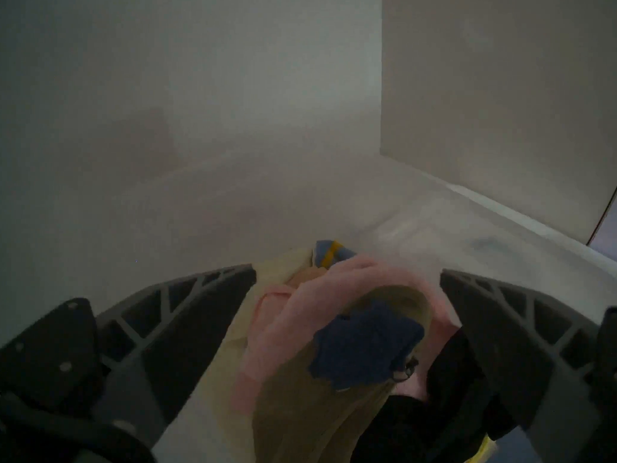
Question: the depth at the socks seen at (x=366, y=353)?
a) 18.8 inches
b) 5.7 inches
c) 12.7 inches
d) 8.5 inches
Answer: d

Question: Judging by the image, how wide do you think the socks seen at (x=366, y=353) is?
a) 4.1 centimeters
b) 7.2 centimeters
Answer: b

